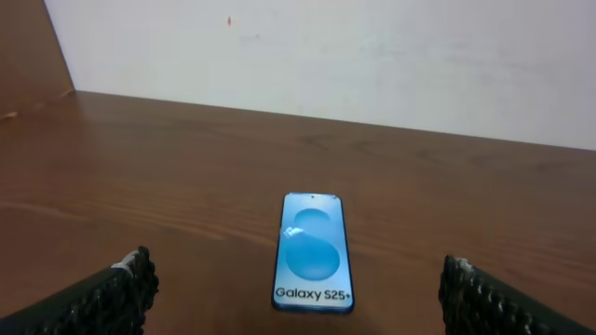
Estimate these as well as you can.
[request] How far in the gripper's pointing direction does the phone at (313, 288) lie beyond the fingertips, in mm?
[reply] 133 mm
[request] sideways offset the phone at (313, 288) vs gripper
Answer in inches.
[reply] right 0.5 in
